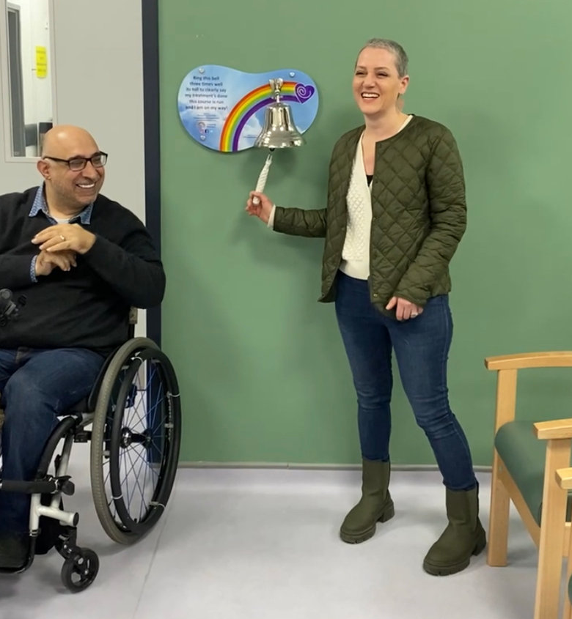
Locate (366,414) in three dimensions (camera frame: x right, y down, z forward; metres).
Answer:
(0.23, 0.31, 2.17)

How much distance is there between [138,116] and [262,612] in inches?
60.1

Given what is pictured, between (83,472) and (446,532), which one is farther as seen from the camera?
(83,472)

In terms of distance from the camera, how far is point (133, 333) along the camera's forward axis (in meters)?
2.16

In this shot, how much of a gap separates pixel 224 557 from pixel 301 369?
0.64m

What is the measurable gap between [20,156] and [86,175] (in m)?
0.71

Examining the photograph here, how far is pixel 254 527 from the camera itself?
7.38 ft

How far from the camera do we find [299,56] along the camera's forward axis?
222 cm

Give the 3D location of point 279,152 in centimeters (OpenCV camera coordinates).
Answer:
(-2, -48, 228)

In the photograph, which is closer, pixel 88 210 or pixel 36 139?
pixel 88 210

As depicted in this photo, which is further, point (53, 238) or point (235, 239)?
point (235, 239)

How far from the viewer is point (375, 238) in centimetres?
190

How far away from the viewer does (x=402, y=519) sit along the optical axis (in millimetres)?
2296

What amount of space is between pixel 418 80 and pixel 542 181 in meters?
0.49

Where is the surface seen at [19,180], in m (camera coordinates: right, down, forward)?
(-0.92, -0.44, 2.56)

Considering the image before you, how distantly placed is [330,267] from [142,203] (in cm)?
82

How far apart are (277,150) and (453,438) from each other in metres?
1.00

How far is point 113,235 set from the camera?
2055mm

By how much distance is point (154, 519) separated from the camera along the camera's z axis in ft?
7.10

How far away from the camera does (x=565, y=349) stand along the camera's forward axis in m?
2.37

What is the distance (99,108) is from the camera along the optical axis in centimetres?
236
